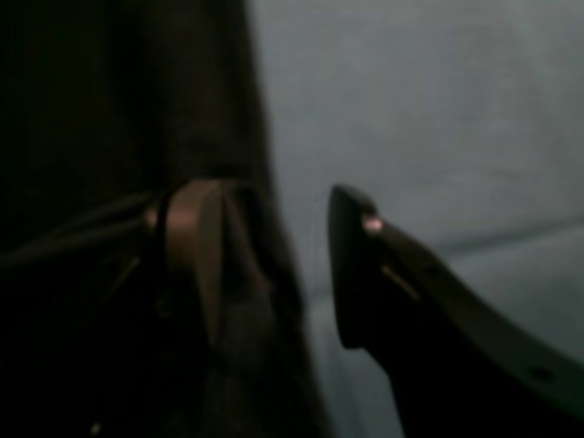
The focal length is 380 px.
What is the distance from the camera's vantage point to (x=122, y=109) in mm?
154

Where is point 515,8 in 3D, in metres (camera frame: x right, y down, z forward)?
(0.122, -0.116, 0.219)

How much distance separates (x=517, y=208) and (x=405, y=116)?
0.223 ft

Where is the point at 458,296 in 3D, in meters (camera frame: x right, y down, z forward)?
(0.031, 0.014, 0.072)

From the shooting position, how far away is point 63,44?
0.161m

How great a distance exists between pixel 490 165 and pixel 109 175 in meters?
0.172

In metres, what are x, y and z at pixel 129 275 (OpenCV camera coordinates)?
(-0.033, 0.011, 0.076)

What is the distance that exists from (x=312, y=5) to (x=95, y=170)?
0.140 m

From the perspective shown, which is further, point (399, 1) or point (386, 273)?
point (399, 1)

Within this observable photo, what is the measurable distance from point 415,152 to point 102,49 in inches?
5.78

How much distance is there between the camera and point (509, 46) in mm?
211

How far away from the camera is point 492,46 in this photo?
20.9 cm

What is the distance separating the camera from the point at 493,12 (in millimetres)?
216

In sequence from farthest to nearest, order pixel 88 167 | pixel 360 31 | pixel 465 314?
pixel 360 31
pixel 88 167
pixel 465 314

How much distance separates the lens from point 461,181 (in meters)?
0.184

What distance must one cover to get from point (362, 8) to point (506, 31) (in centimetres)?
7.9

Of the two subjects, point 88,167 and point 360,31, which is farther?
point 360,31

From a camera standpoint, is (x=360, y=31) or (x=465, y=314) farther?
(x=360, y=31)

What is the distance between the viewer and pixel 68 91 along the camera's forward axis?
0.154 meters

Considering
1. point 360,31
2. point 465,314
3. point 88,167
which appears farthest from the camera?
point 360,31

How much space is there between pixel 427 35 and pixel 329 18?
0.171ft

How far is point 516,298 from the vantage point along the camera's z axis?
171 millimetres

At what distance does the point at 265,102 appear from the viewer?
18.2 centimetres
